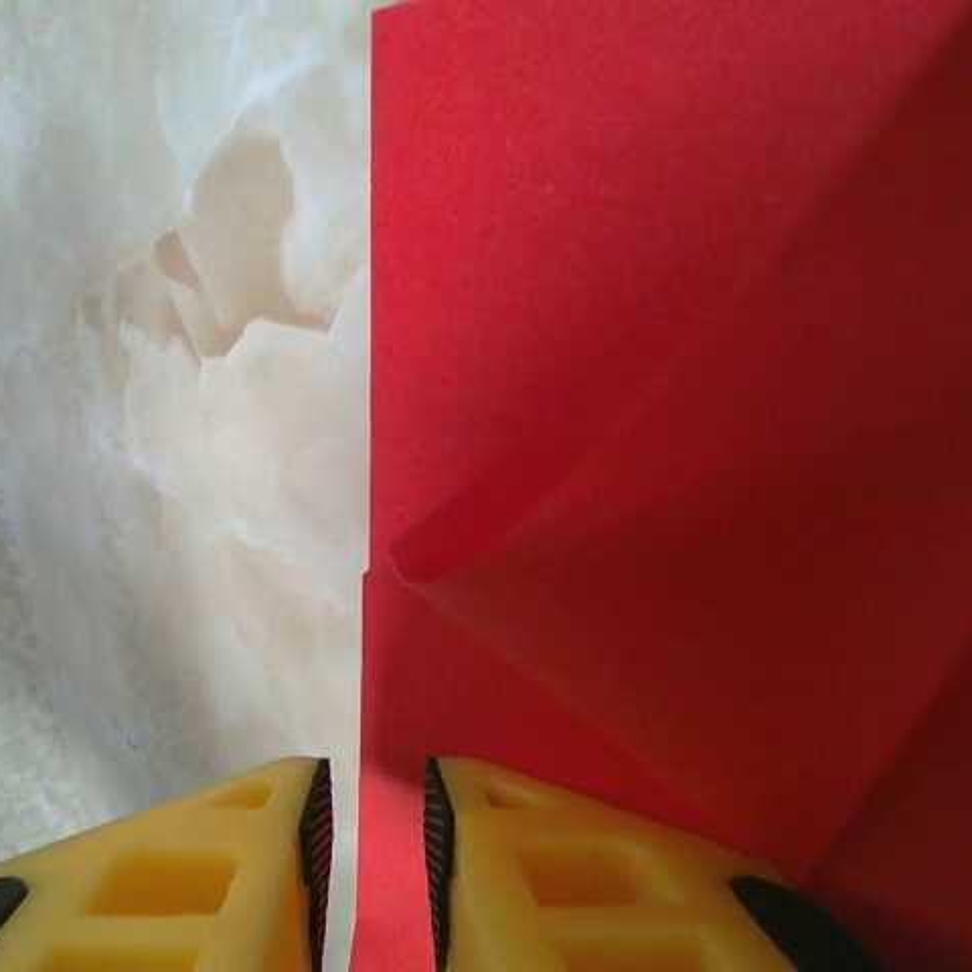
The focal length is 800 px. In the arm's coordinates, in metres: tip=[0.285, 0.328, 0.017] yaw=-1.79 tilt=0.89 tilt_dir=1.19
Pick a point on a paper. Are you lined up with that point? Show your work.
Paper: at (679, 406)
Where the gripper would land if it went straight down: (416, 776)
Gap right in the picture ≈ 0.027 m
Gap up in the picture ≈ 0.050 m
Picture right, in the arm's axes = (cos(yaw), sin(yaw)) = (cos(-1.79), sin(-1.79)) = (-0.217, -0.976)
Picture up, in the arm's axes = (-sin(yaw), cos(yaw)) = (0.976, -0.217)
Move = gap right × picture right + gap up × picture up = 0.027 × (-0.217, -0.976) + 0.050 × (0.976, -0.217) = (0.043, -0.037) m
New position = tip + move = (0.285, 0.328) + (0.043, -0.037) = (0.328, 0.291) m
Distance to move = √(0.043² + (-0.037)²) = 0.057 m
Lined up (within 0.02 m)? 0.057 ≥ 0.02, so no
